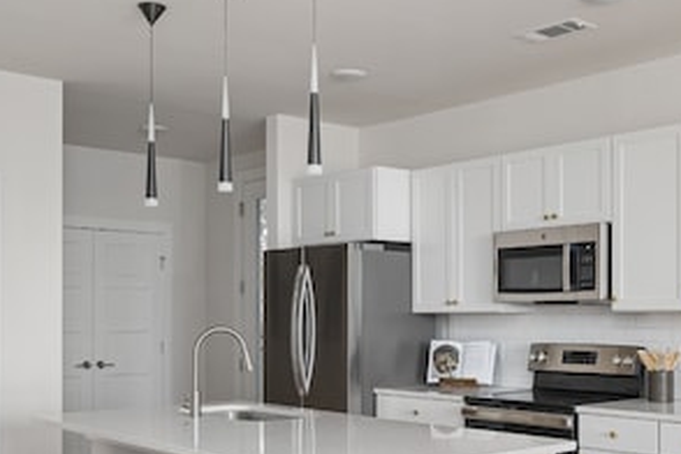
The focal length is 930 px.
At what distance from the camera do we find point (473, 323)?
18.8 ft

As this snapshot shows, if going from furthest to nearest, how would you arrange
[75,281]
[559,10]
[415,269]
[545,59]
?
[75,281] → [415,269] → [545,59] → [559,10]

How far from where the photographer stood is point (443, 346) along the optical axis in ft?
18.7

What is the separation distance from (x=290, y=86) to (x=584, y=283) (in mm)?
2055

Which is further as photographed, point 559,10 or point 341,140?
point 341,140

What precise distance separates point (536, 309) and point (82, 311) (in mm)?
3842

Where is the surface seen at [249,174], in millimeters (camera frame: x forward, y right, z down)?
(7850, -739, -413)

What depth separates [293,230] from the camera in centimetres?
628

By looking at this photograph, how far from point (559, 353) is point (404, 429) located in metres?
1.99

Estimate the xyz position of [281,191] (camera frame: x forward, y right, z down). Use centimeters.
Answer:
(628, -38, -23)

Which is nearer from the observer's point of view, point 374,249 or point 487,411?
point 487,411

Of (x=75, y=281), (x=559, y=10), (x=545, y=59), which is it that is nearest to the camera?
(x=559, y=10)

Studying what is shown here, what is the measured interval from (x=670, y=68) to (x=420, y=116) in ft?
6.11

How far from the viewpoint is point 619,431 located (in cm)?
408

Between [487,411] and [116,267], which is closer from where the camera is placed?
[487,411]

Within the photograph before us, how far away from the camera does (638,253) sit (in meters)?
4.44

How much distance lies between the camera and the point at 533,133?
17.8 ft

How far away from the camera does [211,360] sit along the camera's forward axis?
8169mm

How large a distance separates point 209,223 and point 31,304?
10.0 ft

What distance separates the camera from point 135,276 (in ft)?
25.6

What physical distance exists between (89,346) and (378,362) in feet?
9.58

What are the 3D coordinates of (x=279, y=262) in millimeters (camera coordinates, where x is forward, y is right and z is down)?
(6065, -388, 238)

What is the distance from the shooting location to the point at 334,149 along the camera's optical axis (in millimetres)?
6535
